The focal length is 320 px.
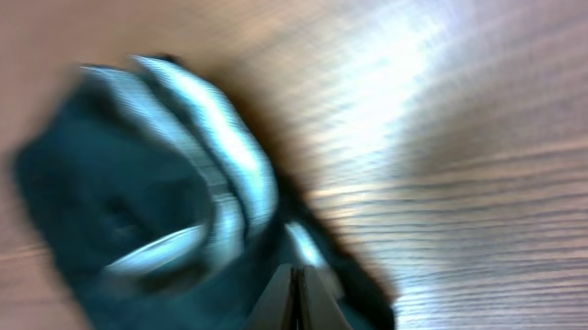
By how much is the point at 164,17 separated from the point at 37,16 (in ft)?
0.50

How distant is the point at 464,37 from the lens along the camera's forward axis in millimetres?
182

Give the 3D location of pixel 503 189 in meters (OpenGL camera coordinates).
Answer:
(0.128, -0.015, -0.191)

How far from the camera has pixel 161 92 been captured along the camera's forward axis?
215mm

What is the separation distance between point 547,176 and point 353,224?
12.1cm

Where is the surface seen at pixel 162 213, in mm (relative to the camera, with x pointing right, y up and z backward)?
(-104, -39, -253)

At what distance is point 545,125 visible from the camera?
0.579 ft

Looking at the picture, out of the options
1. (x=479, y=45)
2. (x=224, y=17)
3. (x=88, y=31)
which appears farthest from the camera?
(x=88, y=31)

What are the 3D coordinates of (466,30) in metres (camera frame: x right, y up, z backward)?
(0.099, 0.077, -0.181)

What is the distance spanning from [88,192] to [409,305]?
11.21 inches

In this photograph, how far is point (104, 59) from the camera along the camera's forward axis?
0.29m

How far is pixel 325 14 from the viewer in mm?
207

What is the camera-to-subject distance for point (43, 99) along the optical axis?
1.079ft

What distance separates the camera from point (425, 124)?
0.656 ft

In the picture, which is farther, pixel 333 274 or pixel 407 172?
pixel 333 274

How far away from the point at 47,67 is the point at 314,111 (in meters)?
0.28

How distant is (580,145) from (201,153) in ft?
0.75

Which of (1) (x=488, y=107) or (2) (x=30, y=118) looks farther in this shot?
(2) (x=30, y=118)

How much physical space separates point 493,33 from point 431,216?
115 mm

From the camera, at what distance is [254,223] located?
229 mm

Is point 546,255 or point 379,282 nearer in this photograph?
point 546,255

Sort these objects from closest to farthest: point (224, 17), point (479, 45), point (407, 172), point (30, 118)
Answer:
point (479, 45) → point (407, 172) → point (224, 17) → point (30, 118)

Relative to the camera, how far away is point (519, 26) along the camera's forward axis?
0.561 ft
